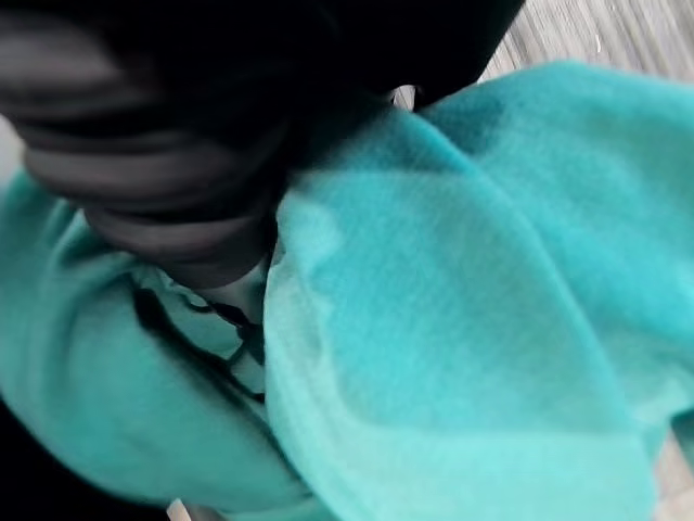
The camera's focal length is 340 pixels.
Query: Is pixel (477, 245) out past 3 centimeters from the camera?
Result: yes
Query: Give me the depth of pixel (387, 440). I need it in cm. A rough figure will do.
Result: 7 centimeters
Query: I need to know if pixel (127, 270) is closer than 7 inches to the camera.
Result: yes
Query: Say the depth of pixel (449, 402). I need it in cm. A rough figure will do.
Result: 6 centimeters
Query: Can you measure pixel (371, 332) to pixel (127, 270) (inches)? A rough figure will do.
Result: 2 inches
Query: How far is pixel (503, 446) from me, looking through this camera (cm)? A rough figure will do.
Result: 6 centimeters
